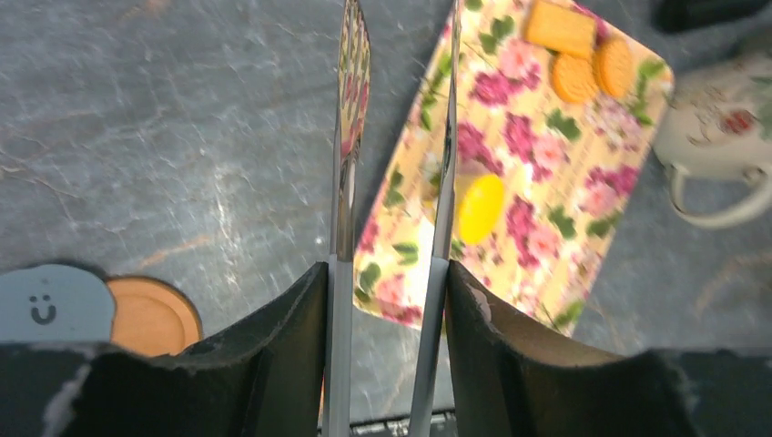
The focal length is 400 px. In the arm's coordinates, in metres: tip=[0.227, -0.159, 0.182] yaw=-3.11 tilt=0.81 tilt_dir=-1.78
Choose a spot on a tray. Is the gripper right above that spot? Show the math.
Tray: pixel (563, 149)
Going straight down, the gripper lands at: (337, 222)
Offset right in the picture ~ 0.199 m
Offset up in the picture ~ 0.059 m
Picture right, in the arm's axes = (cos(yaw), sin(yaw)) = (cos(-3.11), sin(-3.11)) = (-1.000, -0.032)
Picture up, in the arm's axes = (-sin(yaw), cos(yaw)) = (0.032, -1.000)
Move = offset right * picture right + offset up * picture up = 0.199 * (-1.000, -0.032) + 0.059 * (0.032, -1.000) = (-0.197, -0.065) m
New position = tip + move = (0.227, -0.159) + (-0.197, -0.065) = (0.030, -0.224) m
Distance to move = sqrt((-0.197)**2 + (-0.065)**2) = 0.207 m
Lined up (within 0.02 m)? 0.207 >= 0.02, so no
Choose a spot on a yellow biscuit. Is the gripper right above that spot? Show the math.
Yellow biscuit: pixel (574, 86)
Going straight down, the gripper lands at: (337, 222)
Offset right in the picture ~ 0.198 m
Offset up in the picture ~ 0.111 m
Picture right, in the arm's axes = (cos(yaw), sin(yaw)) = (cos(-3.11), sin(-3.11)) = (-1.000, -0.032)
Picture up, in the arm's axes = (-sin(yaw), cos(yaw)) = (0.032, -1.000)
Move = offset right * picture right + offset up * picture up = 0.198 * (-1.000, -0.032) + 0.111 * (0.032, -1.000) = (-0.194, -0.117) m
New position = tip + move = (0.227, -0.159) + (-0.194, -0.117) = (0.033, -0.276) m
Distance to move = sqrt((-0.194)**2 + (-0.117)**2) = 0.227 m
Lined up (within 0.02 m)? 0.227 >= 0.02, so no
